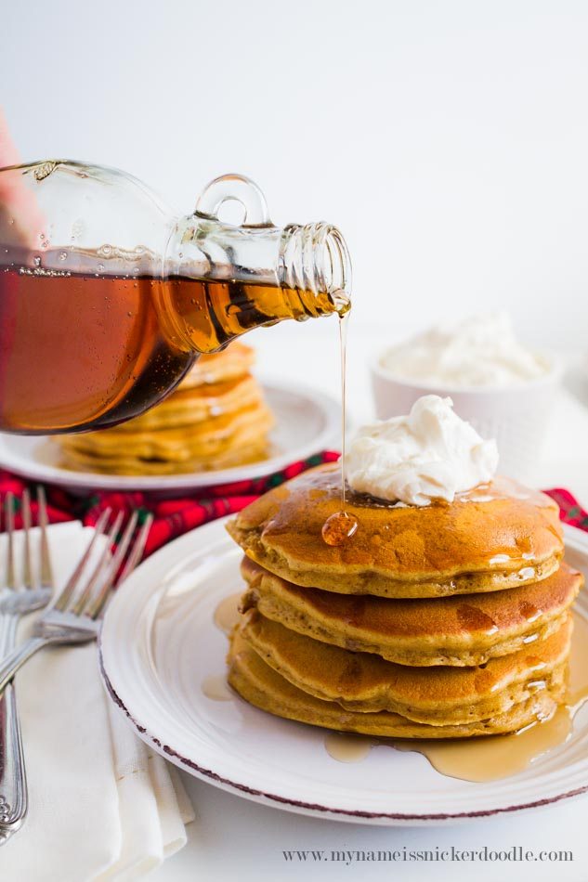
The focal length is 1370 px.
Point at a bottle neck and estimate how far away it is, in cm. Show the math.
Location: (247, 278)
Edge pixels: (156, 295), (349, 262)
Size in pixels = sqrt((349 - 156)^2 + (295 - 262)^2) = 196 px
Actual size ≈ 6.2 cm
Distance = focal length * actual size / size in pixels = 1370 * 6.2 / 196 = 43.3 cm
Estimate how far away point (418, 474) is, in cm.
46.4
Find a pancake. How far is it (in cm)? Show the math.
Location: (403, 538)
Edge pixels: (230, 533), (562, 544)
Size in pixels = sqrt((562 - 230)^2 + (544 - 533)^2) = 332 px
Actual size ≈ 10.9 cm
Distance = focal length * actual size / size in pixels = 1370 * 10.9 / 332 = 45.0 cm
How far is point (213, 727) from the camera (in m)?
0.452
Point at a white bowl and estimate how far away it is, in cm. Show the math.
Location: (483, 411)
Edge pixels: (372, 385), (548, 424)
Size in pixels = sqrt((548 - 372)^2 + (424 - 385)^2) = 180 px
Actual size ≈ 8.9 cm
Distance = focal length * actual size / size in pixels = 1370 * 8.9 / 180 = 67.7 cm
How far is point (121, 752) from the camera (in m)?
0.440
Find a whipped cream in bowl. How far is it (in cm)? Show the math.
Location: (475, 383)
Edge pixels: (385, 350), (549, 413)
Size in pixels = sqrt((549 - 385)^2 + (413 - 350)^2) = 176 px
Actual size ≈ 8.9 cm
Distance = focal length * actual size / size in pixels = 1370 * 8.9 / 176 = 69.3 cm
